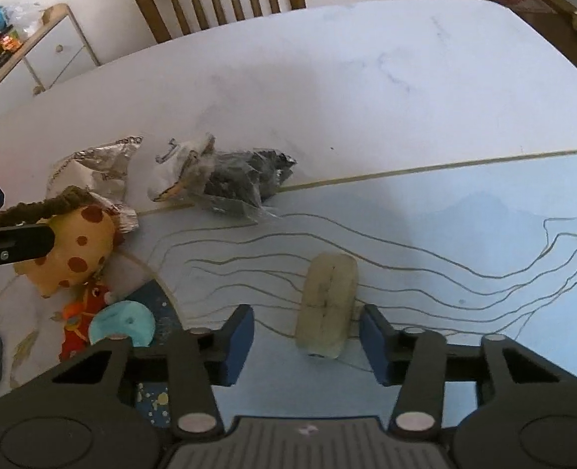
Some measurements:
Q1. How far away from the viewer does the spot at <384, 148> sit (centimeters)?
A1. 23.1

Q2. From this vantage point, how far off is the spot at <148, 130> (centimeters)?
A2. 31.1

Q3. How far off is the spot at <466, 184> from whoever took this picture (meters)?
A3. 0.201

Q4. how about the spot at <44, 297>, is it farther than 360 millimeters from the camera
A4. No

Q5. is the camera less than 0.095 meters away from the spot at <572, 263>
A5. No

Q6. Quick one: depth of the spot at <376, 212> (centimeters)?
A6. 20.5

